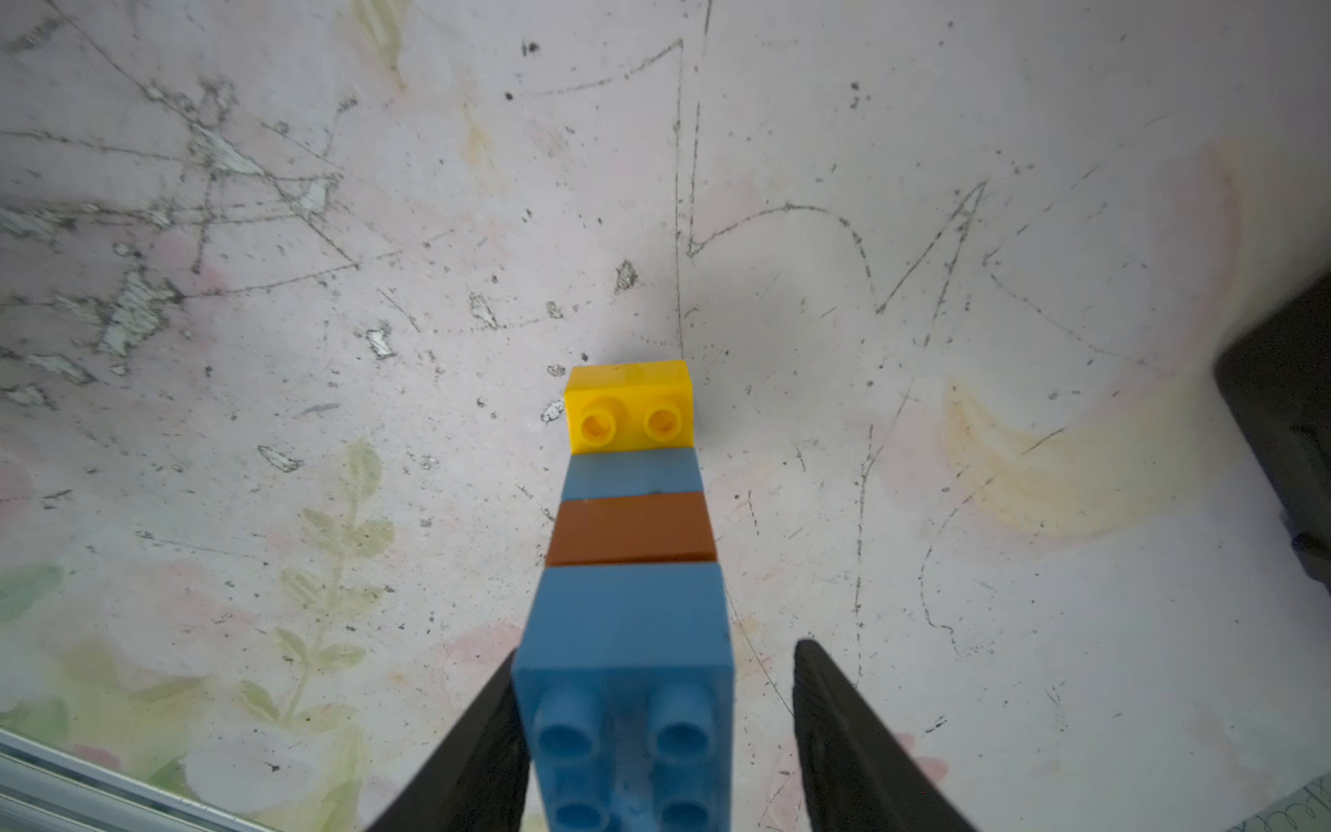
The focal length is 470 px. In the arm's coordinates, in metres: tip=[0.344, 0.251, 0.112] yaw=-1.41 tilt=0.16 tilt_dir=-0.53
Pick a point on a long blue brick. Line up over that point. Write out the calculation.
Long blue brick: at (626, 660)
Where the gripper would land: (662, 675)
Gap right in the picture ~ -0.007 m
Gap up in the picture ~ 0.025 m
Picture right, in the arm's axes = (cos(yaw), sin(yaw)) = (cos(-1.41), sin(-1.41)) = (0.160, -0.987)
Picture up, in the arm's axes = (-sin(yaw), cos(yaw)) = (0.987, 0.160)
Move = gap right * picture right + gap up * picture up = -0.007 * (0.160, -0.987) + 0.025 * (0.987, 0.160) = (0.024, 0.011) m
Target = tip + move = (0.344, 0.251) + (0.024, 0.011) = (0.368, 0.262) m
Distance to move = sqrt(0.024**2 + 0.011**2) = 0.026 m
Lined up to begin with (within 0.02 m)? 0.026 >= 0.02, so no
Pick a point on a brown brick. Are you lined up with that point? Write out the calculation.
Brown brick: at (658, 527)
Where the gripper would land: (662, 675)
Gap right in the picture ~ 0.000 m
Gap up in the picture ~ 0.028 m
Picture right, in the arm's axes = (cos(yaw), sin(yaw)) = (cos(-1.41), sin(-1.41)) = (0.160, -0.987)
Picture up, in the arm's axes = (-sin(yaw), cos(yaw)) = (0.987, 0.160)
Move = gap right * picture right + gap up * picture up = 0.000 * (0.160, -0.987) + 0.028 * (0.987, 0.160) = (0.028, 0.004) m
Target = tip + move = (0.344, 0.251) + (0.028, 0.004) = (0.372, 0.255) m
Distance to move = sqrt(0.028**2 + 0.004**2) = 0.028 m
Lined up (within 0.02 m)? 0.028 >= 0.02, so no
